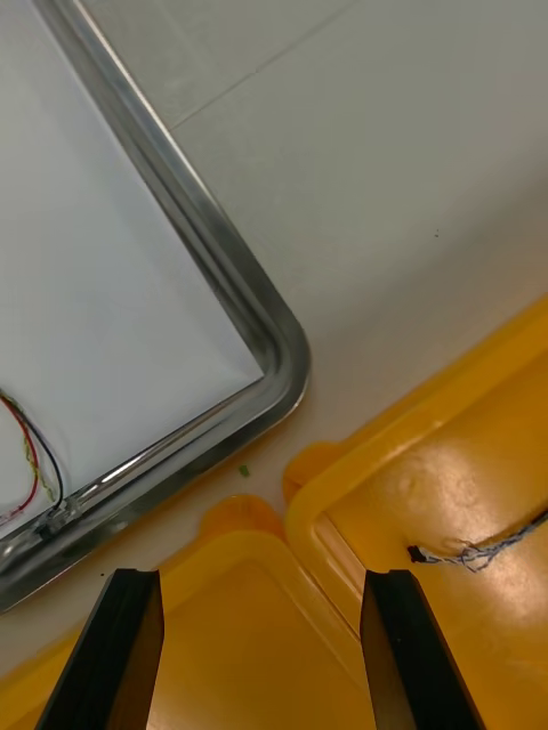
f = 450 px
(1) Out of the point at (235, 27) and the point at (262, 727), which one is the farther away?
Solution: the point at (262, 727)
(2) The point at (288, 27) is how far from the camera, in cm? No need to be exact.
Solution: approx. 26 cm
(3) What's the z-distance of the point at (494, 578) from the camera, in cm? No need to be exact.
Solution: approx. 30 cm
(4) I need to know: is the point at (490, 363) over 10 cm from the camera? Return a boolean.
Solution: true
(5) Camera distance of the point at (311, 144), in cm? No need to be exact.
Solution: approx. 27 cm
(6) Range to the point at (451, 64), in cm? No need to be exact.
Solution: approx. 27 cm
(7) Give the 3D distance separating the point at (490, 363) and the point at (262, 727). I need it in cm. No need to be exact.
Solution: approx. 28 cm
